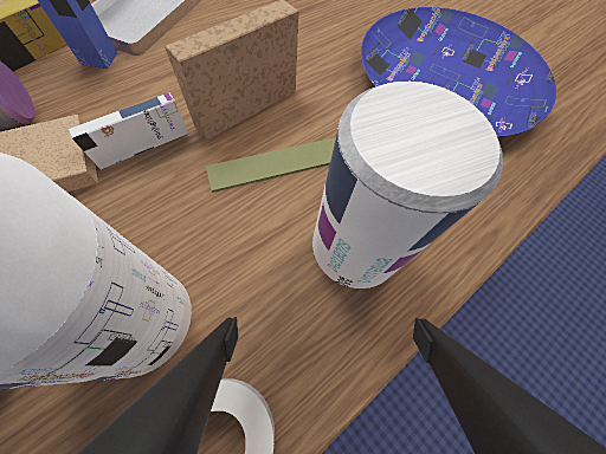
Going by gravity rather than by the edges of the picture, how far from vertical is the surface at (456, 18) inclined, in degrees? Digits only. 59
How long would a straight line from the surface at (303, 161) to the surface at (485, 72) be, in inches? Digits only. 9
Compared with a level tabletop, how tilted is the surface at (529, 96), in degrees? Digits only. 23
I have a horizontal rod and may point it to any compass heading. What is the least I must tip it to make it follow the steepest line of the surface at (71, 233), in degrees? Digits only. 90
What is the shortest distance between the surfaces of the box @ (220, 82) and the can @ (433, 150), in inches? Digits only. 5
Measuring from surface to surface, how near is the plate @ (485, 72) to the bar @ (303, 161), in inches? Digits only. 1
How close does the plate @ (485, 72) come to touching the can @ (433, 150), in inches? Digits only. 4
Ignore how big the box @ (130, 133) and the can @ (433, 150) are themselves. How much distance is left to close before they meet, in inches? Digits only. 6
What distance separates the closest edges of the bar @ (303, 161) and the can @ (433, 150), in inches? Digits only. 2
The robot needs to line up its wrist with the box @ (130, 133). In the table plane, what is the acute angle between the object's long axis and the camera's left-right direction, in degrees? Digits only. 34
